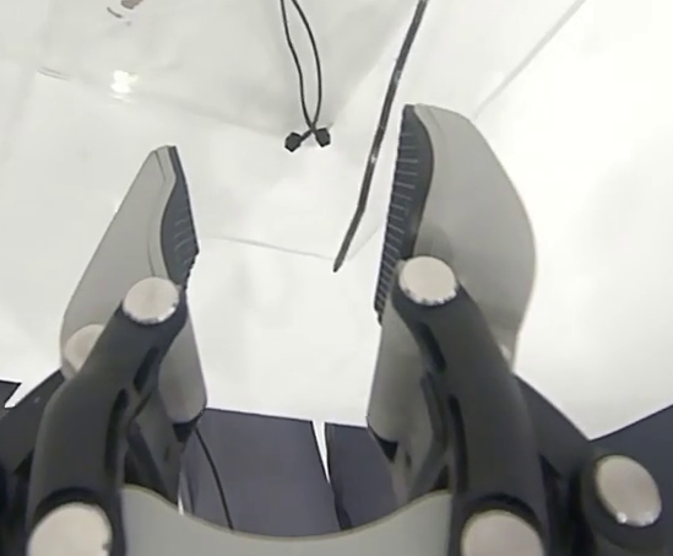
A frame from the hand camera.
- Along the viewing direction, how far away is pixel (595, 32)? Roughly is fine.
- 0.16 metres
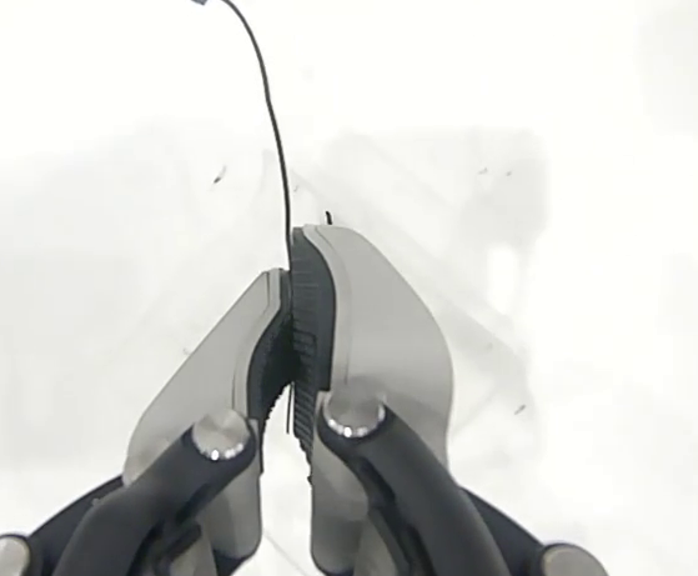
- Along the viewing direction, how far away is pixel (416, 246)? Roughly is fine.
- 0.19 metres
